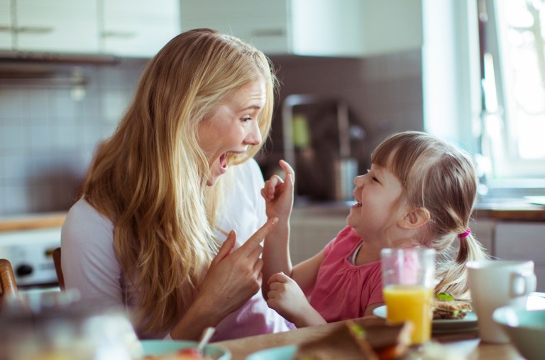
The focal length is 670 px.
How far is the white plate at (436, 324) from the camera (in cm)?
108.6
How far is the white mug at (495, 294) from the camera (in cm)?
100.2
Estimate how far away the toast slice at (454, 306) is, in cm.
110.9
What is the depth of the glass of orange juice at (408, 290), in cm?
95.2
